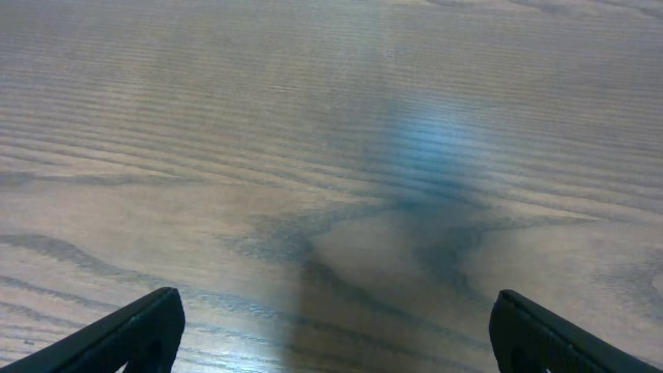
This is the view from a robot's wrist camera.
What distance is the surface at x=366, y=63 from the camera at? Approx. 25.6 centimetres.
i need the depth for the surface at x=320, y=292 Approx. 19.0 centimetres.
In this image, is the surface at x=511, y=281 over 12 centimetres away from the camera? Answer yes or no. Yes.
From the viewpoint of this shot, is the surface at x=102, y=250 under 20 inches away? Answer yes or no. Yes.
